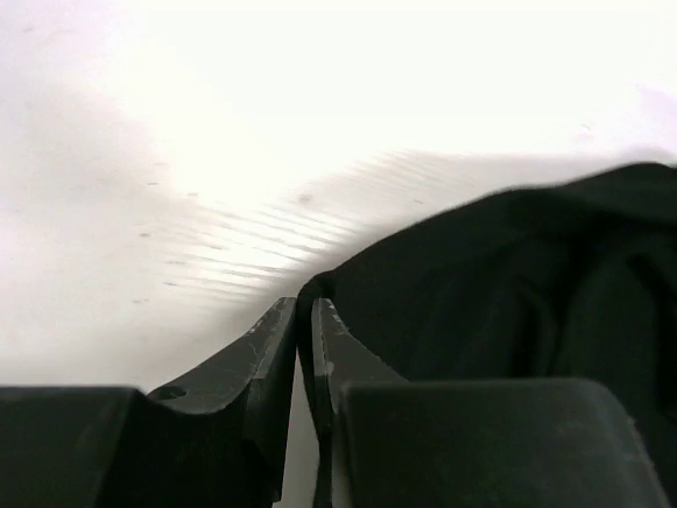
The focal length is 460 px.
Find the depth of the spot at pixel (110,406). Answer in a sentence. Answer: Relative to the camera, the spot at pixel (110,406) sits at a depth of 0.036 m.
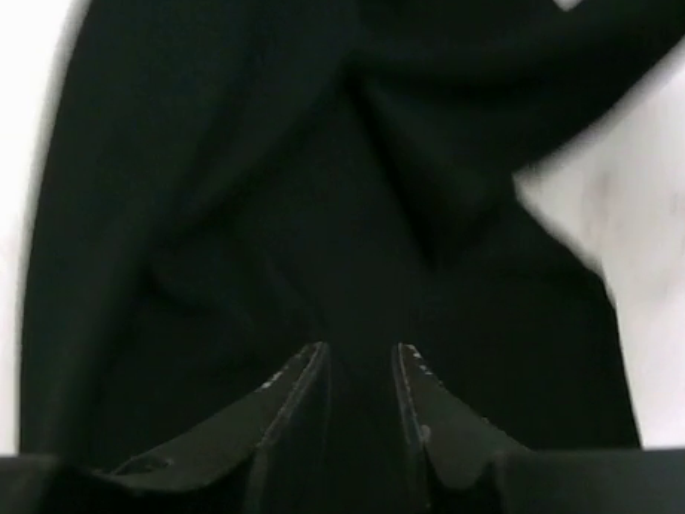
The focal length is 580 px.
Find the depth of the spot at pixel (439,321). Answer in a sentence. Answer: Relative to the camera, the spot at pixel (439,321) sits at a depth of 0.212 m.
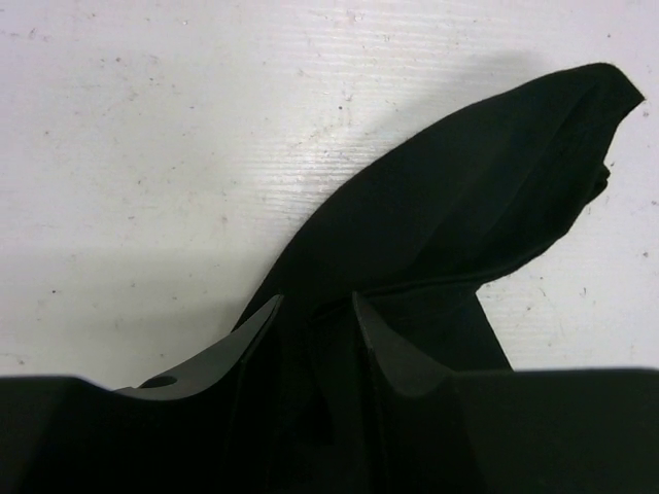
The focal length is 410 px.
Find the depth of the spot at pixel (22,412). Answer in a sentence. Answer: Relative to the camera, the spot at pixel (22,412) sits at a depth of 0.033 m.
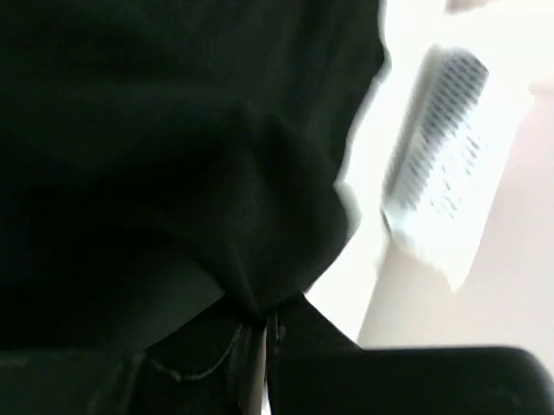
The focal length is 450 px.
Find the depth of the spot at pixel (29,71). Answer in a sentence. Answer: Relative to the camera, the spot at pixel (29,71) sits at a depth of 0.090 m.
